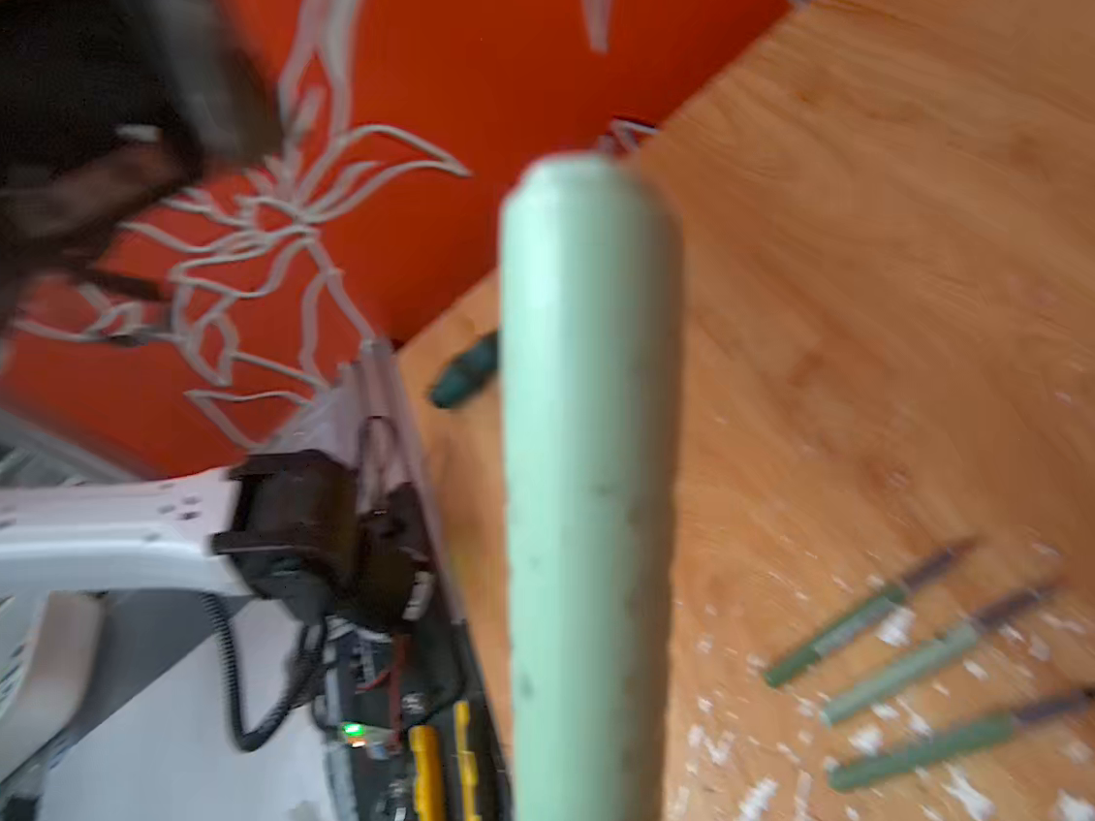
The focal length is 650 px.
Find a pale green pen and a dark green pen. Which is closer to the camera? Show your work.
Pale green pen: pixel (589, 264), depth ≈ 4.2 cm
Dark green pen: pixel (938, 562), depth ≈ 32.8 cm
Comparison: 4.2 < 32.8
Closer: pale green pen
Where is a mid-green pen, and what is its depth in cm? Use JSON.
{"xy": [984, 732], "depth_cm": 28.9}
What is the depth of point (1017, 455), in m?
0.334
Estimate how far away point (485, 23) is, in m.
0.566
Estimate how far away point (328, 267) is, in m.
0.651
